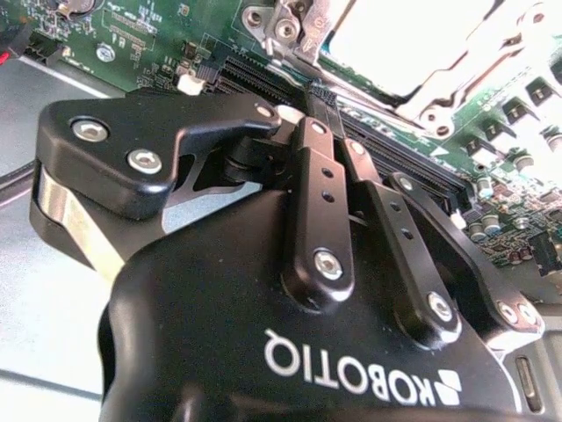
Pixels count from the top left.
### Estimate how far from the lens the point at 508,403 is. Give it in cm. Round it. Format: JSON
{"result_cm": 8}

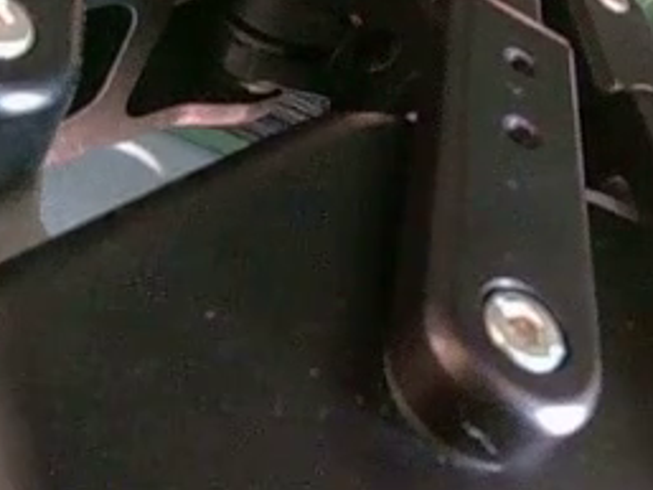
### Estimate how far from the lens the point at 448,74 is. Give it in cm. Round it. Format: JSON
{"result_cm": 10}

